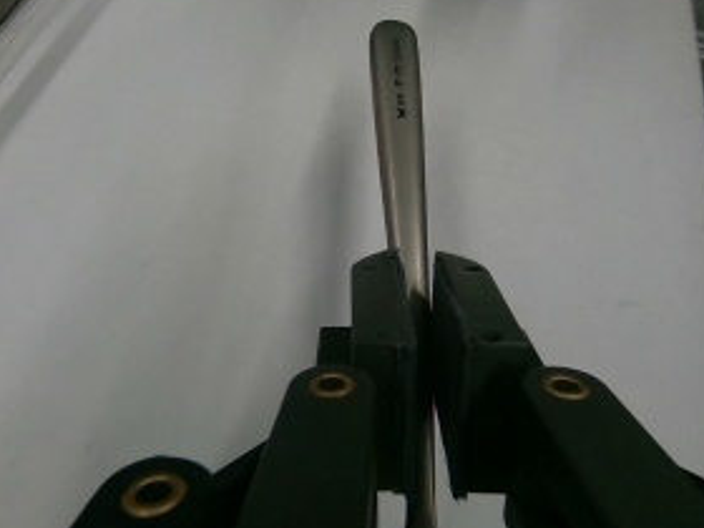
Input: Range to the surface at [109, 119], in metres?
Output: 0.188 metres
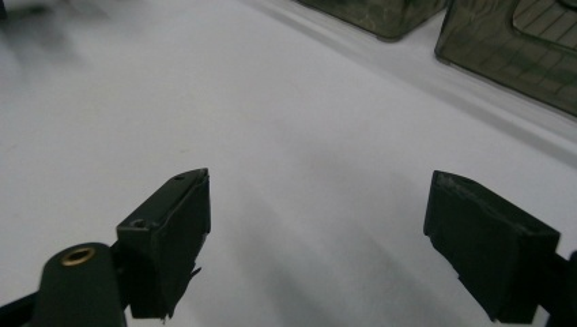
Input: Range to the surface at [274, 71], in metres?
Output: 0.200 metres
